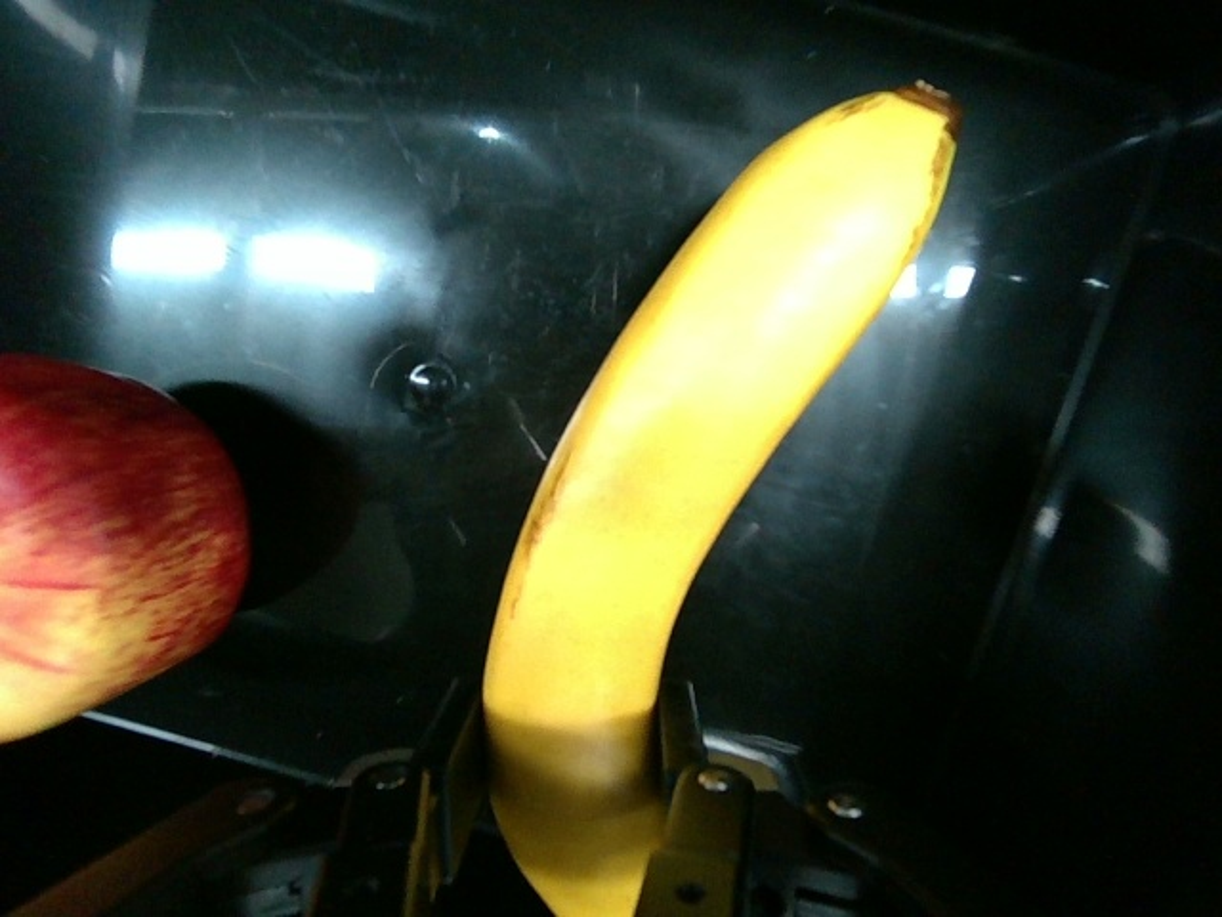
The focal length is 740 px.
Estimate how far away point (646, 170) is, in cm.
17.3
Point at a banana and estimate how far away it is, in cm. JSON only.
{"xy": [778, 281], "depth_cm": 12.0}
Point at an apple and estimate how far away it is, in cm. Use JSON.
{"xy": [125, 539], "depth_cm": 12.8}
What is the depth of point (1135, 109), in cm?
16.9
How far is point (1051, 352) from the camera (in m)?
0.176
